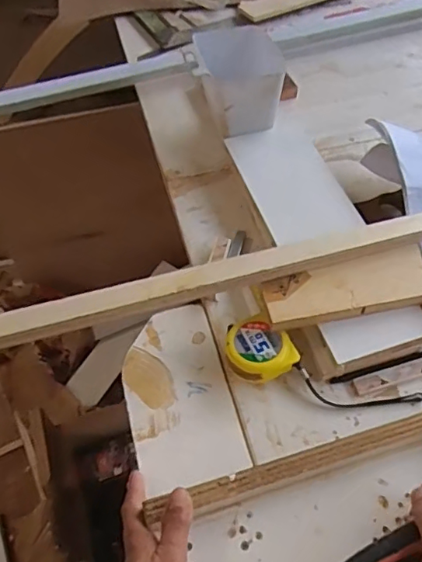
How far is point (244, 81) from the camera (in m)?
0.681
